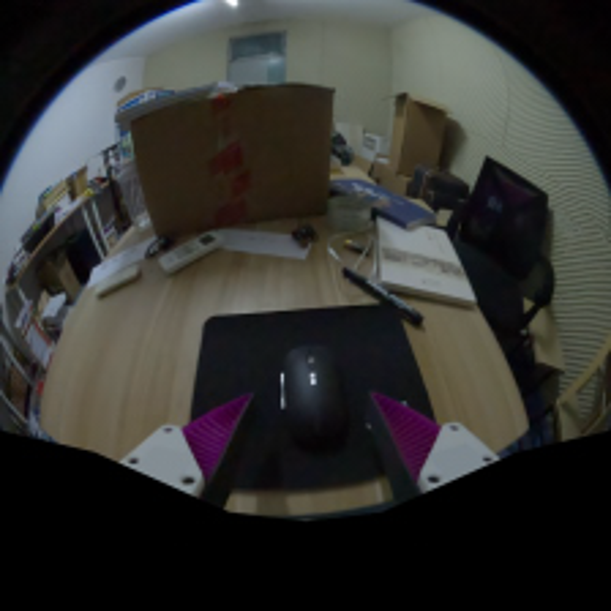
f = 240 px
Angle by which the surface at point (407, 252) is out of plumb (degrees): 89
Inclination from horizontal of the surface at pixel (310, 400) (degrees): 13
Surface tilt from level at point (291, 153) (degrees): 89
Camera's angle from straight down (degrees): 44
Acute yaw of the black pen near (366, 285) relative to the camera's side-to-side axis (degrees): 47
